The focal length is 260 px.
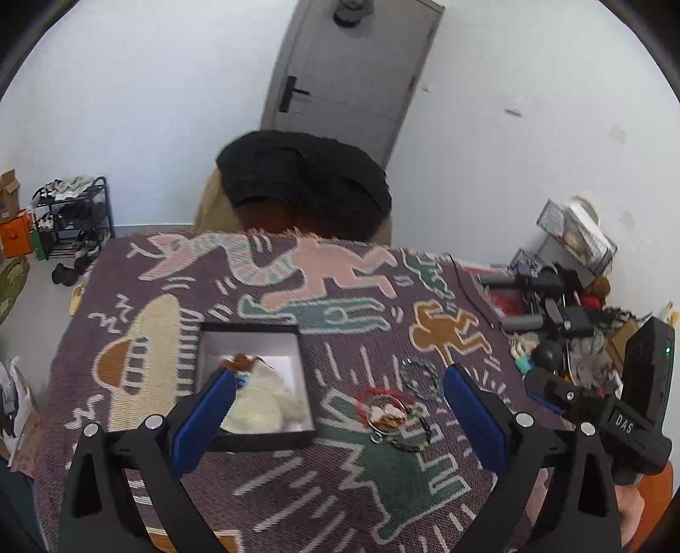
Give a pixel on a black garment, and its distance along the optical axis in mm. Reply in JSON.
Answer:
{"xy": [306, 183], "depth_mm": 609}

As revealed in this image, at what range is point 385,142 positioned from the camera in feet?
5.128

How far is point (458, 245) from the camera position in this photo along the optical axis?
114.6 cm

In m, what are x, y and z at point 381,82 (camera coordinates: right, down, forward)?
(0.263, -1.312, 1.238)

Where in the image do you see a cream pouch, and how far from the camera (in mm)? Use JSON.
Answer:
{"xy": [264, 406], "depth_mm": 207}

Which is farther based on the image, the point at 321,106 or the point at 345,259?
the point at 321,106

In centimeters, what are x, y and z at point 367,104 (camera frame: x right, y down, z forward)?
(17.5, -118.1, 133.3)

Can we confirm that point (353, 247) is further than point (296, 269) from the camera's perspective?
Yes

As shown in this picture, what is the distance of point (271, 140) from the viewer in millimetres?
561

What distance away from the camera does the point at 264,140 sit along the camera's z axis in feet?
1.824

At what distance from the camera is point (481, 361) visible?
0.387 m

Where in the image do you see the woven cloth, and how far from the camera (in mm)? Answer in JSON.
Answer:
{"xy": [298, 489], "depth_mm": 189}

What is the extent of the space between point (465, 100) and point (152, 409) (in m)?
1.586

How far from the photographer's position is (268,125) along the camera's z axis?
4.197 ft

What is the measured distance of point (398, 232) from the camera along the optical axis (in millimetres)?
1589

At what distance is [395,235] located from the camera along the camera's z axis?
5.312 feet

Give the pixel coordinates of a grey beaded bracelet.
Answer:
(419, 379)

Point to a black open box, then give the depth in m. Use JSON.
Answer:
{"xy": [255, 440], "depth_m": 0.178}

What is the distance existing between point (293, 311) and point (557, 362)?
0.457 m

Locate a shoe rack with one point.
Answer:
(72, 217)

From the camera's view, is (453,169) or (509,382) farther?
(453,169)

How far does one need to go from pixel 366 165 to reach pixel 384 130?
3.719 ft

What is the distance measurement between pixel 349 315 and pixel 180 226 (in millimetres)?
1647
